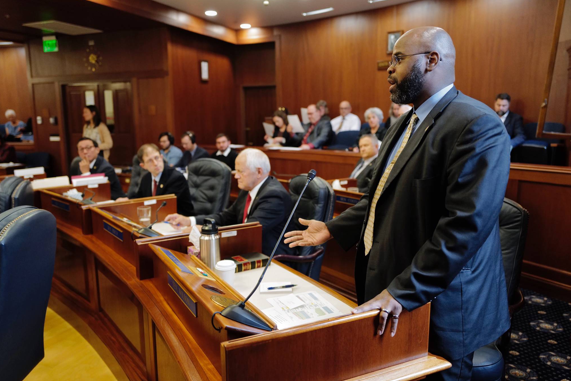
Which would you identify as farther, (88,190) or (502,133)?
(88,190)

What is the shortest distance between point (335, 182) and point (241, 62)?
6.04 meters

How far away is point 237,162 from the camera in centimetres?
268

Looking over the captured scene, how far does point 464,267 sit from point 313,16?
717cm

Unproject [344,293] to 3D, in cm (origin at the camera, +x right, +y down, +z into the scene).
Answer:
(46, 79, 324)

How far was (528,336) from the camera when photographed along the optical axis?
8.69ft

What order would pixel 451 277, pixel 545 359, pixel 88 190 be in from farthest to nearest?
pixel 88 190
pixel 545 359
pixel 451 277

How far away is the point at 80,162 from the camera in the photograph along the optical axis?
458 centimetres

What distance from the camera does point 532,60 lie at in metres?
5.70

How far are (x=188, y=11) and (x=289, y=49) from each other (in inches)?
80.3

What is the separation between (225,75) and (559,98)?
6.61 metres

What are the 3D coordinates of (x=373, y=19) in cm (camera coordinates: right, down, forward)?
(148, -288, 713)

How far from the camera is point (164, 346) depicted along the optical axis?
1.53m

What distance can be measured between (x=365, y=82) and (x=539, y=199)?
4.58 metres

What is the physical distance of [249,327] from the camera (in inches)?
44.0

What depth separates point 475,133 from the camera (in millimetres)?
1119

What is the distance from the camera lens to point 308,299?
5.13 ft

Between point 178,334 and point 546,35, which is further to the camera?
point 546,35

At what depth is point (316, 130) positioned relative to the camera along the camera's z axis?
22.0 ft

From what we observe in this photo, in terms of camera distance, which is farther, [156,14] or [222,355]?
[156,14]

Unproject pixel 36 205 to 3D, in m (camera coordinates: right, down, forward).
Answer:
(-2.08, 0.13, 3.51)

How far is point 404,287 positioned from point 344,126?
6.11 meters

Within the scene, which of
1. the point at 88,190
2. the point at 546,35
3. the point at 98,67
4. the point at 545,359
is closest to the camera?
the point at 545,359
